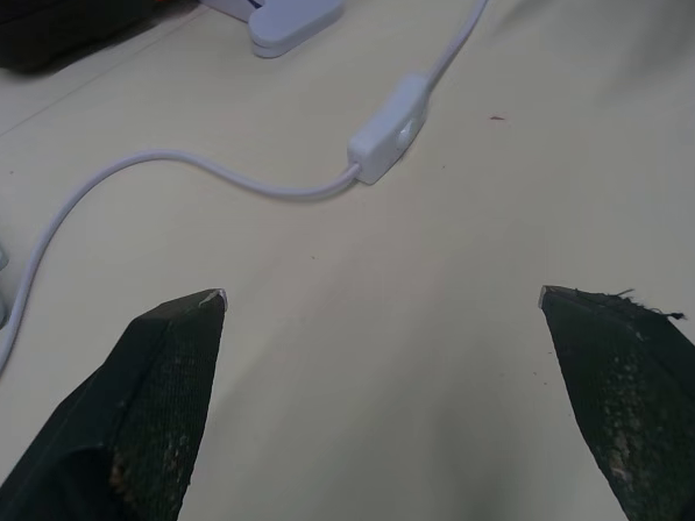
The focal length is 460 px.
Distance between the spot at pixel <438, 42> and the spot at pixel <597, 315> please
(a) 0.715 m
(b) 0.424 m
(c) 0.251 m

(c)

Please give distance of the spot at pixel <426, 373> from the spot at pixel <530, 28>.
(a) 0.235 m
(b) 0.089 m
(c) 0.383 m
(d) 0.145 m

(a)

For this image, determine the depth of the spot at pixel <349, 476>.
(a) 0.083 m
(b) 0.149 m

(b)

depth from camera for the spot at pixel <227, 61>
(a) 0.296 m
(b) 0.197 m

(a)

